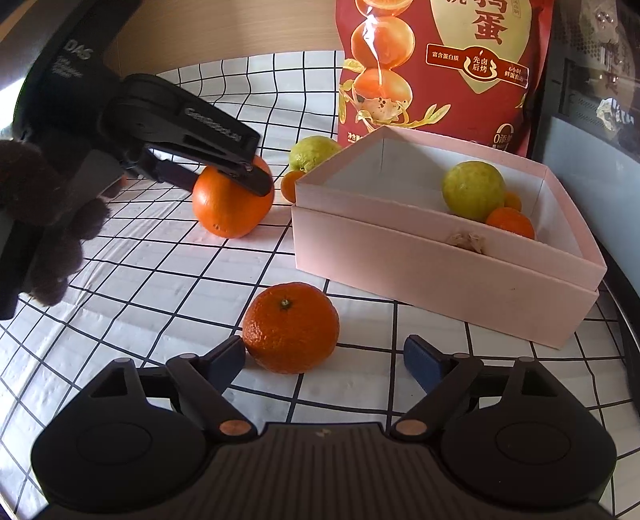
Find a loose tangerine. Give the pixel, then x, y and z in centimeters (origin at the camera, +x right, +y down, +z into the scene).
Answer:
(290, 328), at (-1.4, 2.6, 12.9)

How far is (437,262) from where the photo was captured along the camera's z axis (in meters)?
0.16

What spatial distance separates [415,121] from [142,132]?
276 millimetres

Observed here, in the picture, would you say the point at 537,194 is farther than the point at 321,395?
Yes

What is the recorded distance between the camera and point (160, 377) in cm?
7.6

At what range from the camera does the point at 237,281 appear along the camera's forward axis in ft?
0.68

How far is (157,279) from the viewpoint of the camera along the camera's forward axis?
208mm

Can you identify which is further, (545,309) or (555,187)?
(555,187)

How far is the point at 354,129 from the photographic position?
1.170ft

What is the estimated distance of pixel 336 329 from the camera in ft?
0.45

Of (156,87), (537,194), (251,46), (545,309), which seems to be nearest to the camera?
(156,87)

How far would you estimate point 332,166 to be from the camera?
21.1 cm

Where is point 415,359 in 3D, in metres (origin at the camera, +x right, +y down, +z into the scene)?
(0.038, 0.037, 0.114)

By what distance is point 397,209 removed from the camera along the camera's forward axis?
0.500 feet

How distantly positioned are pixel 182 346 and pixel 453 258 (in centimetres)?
16.3

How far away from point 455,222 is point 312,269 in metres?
0.10

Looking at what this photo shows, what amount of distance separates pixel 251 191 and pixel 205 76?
1.214 ft

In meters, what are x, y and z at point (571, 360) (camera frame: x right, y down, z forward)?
(0.163, 0.060, 0.138)

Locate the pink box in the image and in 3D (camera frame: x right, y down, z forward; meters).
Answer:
[441, 281], at (0.068, 0.007, 0.162)
